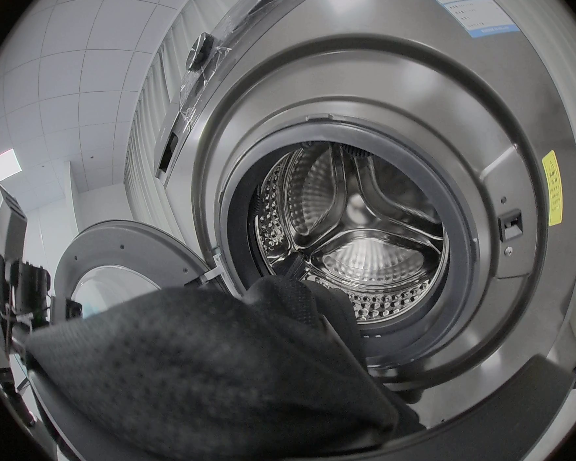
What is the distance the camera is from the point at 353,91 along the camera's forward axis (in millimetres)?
104

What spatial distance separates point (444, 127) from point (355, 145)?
2.68 inches

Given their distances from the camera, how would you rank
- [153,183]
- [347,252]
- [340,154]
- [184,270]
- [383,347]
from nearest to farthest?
[383,347]
[184,270]
[340,154]
[347,252]
[153,183]

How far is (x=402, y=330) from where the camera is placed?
0.189 meters

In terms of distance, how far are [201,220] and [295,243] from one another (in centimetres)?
33.7

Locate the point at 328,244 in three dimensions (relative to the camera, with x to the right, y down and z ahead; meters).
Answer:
(0.120, 0.043, 0.501)

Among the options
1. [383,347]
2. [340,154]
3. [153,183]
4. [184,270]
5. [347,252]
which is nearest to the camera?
[383,347]

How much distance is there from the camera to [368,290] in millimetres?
438

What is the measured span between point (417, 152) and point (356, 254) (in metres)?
0.404

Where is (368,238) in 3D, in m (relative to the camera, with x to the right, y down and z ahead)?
(0.213, 0.024, 0.424)

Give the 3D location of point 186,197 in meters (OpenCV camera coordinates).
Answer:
(-0.185, -0.058, 0.283)

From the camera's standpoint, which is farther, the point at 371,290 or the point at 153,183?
the point at 153,183

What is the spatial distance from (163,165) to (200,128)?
176 mm

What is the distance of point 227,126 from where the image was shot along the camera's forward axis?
186 millimetres

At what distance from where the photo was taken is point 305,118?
127mm

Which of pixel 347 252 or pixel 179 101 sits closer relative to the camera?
pixel 179 101

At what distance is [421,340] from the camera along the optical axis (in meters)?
0.134

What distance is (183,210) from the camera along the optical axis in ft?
1.013

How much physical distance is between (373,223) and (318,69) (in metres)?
0.368

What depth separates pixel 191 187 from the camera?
26.1 cm

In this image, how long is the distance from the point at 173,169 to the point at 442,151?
0.386 meters

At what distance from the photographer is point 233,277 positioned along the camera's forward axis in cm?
28.6

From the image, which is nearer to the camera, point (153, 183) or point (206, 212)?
point (206, 212)
